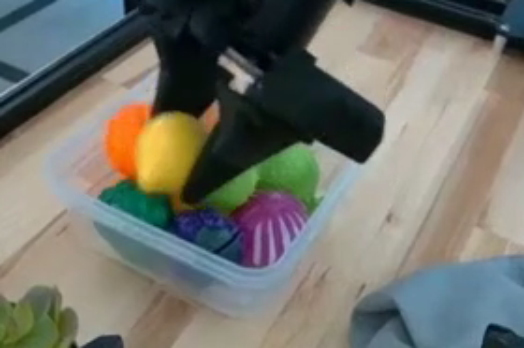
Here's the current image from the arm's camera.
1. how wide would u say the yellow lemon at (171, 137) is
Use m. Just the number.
0.035
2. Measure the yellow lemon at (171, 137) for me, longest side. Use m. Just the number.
0.049
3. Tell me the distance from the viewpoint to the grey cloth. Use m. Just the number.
0.334
